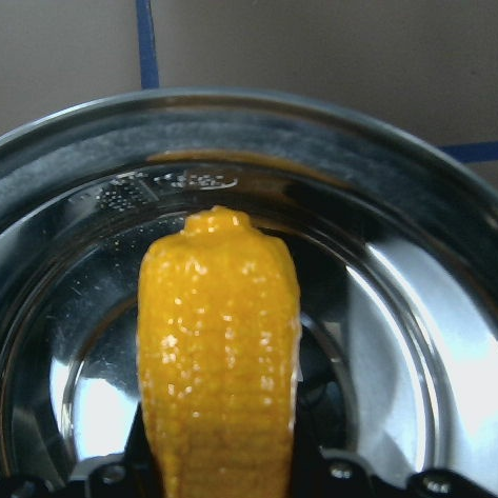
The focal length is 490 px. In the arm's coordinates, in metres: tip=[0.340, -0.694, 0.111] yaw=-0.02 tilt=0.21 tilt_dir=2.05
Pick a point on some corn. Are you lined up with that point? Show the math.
Corn: at (220, 329)
Going straight down, the gripper lands at: (214, 432)
Offset right in the image ≈ 0.003 m
Offset up in the image ≈ 0.036 m
Image right, in the arm's axes = (cos(yaw), sin(yaw)) = (cos(-0.02), sin(-0.02)) = (1.000, -0.020)
Image up, in the arm's axes = (-sin(yaw), cos(yaw)) = (0.020, 1.000)
Move = offset right · image right + offset up · image up = 0.003 · (1.000, -0.020) + 0.036 · (0.020, 1.000) = (0.004, 0.036) m
New position = tip + move = (0.340, -0.694) + (0.004, 0.036) = (0.344, -0.658) m
Distance to move = √(0.004² + 0.036²) = 0.036 m
Lined up (within 0.02 m)? 0.036 ≥ 0.02, so no
